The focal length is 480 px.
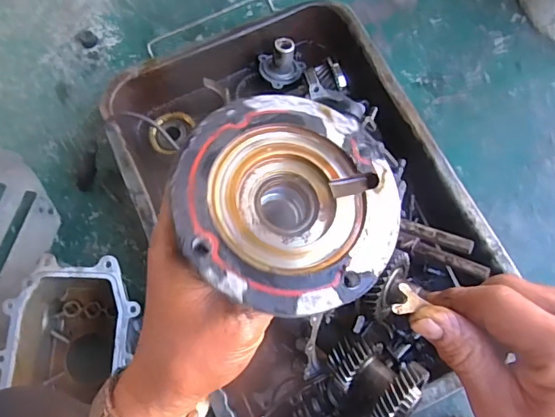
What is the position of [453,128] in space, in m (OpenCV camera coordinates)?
(0.305, -0.138, 0.828)

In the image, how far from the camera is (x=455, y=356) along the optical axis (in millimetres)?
229

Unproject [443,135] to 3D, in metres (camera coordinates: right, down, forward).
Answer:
(0.287, -0.126, 0.829)

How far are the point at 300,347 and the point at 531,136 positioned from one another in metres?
0.552

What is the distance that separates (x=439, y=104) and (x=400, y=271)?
0.379 m

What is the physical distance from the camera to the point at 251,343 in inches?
9.11

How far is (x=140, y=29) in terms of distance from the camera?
3.010ft

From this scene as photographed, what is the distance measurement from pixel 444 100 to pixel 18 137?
0.752m

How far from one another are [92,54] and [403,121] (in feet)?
1.927

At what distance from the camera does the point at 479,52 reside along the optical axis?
0.866 m

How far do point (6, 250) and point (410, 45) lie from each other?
0.774 metres

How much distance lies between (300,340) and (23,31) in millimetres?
795

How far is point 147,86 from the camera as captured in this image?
0.832 m

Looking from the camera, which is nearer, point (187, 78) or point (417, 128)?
point (417, 128)

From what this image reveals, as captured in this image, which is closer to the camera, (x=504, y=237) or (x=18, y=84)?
(x=504, y=237)

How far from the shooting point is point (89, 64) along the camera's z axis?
0.892 meters

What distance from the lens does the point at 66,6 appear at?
931 millimetres

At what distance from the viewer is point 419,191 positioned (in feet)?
2.433

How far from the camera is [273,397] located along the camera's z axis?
695mm

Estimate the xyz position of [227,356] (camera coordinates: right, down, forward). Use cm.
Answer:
(-2.4, 7.0, 22.7)

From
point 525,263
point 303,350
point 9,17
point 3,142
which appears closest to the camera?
point 303,350

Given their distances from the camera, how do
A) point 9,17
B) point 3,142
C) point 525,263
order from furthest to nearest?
point 9,17 > point 3,142 > point 525,263

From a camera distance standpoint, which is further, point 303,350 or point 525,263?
point 525,263
